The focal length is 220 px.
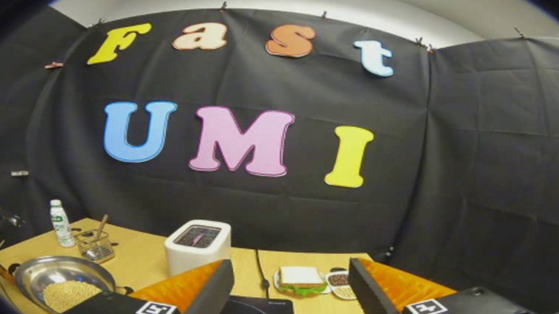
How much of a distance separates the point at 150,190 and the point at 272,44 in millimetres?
802

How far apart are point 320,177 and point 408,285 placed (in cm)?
71.7

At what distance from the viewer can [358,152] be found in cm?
79.9

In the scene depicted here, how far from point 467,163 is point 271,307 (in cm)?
87.2

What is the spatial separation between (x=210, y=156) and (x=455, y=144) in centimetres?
96.5

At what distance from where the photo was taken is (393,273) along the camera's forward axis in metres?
0.09

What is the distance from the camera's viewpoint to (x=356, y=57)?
785 millimetres

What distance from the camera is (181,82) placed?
744 mm

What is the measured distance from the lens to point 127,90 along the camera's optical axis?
27.71 inches

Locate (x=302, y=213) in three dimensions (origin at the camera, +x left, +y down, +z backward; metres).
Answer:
(-0.086, 0.236, -0.792)

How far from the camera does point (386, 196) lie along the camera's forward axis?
32.21 inches

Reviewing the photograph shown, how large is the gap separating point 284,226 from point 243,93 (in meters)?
0.57

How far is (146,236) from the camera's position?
0.66m

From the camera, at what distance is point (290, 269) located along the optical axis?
0.49m

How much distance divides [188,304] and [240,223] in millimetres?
740

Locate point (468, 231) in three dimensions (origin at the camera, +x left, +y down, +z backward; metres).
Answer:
(-0.729, 0.291, -0.550)

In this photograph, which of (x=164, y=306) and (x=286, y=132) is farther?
(x=286, y=132)

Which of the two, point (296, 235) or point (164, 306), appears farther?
point (296, 235)

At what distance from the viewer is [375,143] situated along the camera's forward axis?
803 millimetres

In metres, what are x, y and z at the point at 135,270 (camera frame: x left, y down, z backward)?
(0.408, 0.330, -0.421)

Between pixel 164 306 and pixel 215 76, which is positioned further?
pixel 215 76
